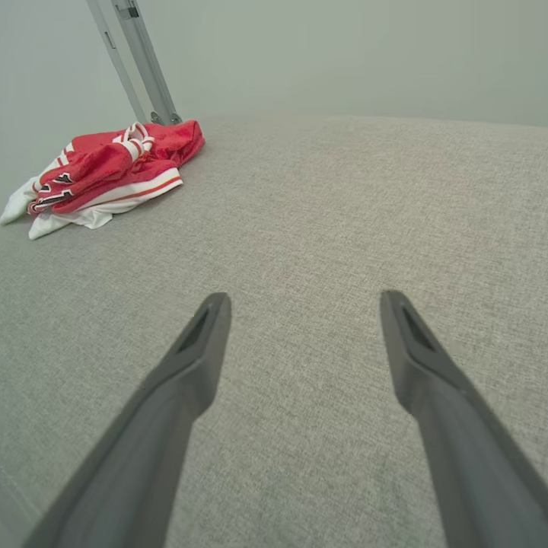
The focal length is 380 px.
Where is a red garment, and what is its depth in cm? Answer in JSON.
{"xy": [106, 160], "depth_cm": 32.3}
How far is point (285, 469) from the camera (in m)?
0.169
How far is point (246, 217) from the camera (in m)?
0.308
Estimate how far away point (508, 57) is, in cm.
57.7
